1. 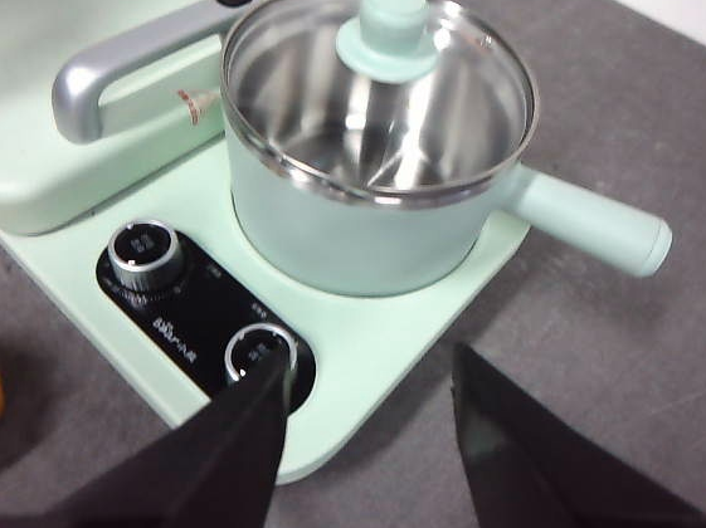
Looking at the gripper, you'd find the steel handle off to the left in this shot.
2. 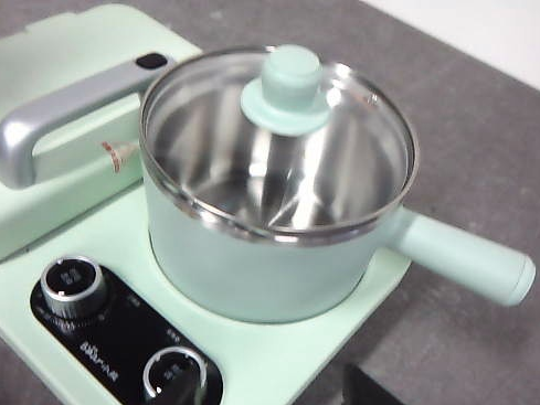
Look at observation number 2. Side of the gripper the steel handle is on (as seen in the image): left
